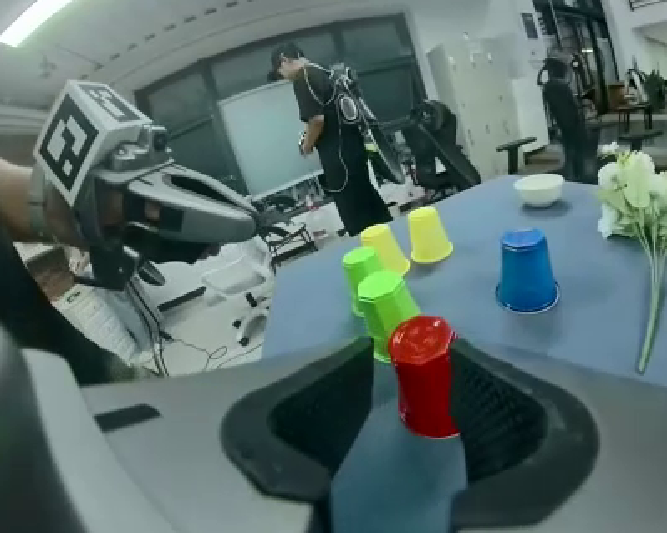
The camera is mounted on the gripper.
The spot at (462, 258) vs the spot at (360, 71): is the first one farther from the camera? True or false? false
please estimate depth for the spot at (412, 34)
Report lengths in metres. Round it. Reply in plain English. The distance between the lens and the spot at (412, 34) is 2.3 meters.
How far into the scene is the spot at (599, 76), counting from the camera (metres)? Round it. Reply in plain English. In camera coordinates, the spot at (599, 76) has a depth of 1.9 meters.
